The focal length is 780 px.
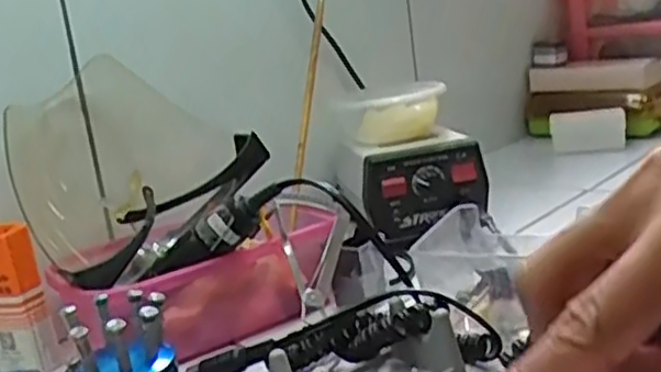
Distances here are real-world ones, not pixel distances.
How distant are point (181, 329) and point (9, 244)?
12.1 cm

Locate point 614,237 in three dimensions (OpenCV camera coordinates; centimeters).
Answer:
(8.2, 1.5, 22.3)

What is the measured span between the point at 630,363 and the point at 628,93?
0.831 m

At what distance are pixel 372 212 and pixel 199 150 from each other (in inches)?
6.05

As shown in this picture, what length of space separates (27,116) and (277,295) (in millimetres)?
201

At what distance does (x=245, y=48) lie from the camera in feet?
2.399

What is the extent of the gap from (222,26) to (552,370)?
0.588 metres

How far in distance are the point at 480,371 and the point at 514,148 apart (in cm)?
52.0

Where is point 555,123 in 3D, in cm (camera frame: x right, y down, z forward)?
(27.1, -7.6, 93.9)

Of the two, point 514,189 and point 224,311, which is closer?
point 224,311

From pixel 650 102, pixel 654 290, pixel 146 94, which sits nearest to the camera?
pixel 654 290

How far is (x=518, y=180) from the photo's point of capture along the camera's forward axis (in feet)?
2.763

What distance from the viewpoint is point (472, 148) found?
2.086 feet

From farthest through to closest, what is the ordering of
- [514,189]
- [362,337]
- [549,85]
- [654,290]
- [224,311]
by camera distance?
[549,85]
[514,189]
[224,311]
[362,337]
[654,290]

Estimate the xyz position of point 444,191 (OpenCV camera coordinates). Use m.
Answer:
(0.093, 0.004, 0.639)

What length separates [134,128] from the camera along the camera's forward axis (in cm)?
58.0

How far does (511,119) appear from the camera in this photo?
103.4 cm

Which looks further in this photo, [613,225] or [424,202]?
[424,202]

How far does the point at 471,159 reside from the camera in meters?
0.635

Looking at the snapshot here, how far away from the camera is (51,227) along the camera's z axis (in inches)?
19.72

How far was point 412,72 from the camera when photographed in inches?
35.06

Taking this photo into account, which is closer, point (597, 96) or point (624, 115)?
point (624, 115)

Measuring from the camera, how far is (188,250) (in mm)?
491
